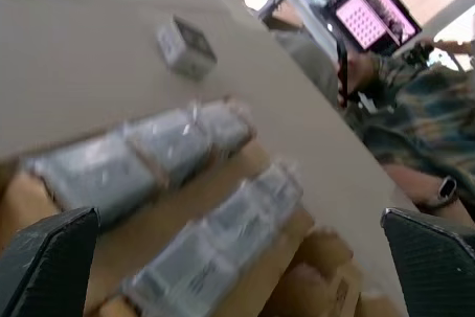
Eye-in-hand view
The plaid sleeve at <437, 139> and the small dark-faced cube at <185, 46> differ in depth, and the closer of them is the small dark-faced cube.
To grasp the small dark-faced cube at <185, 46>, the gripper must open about 57 mm.
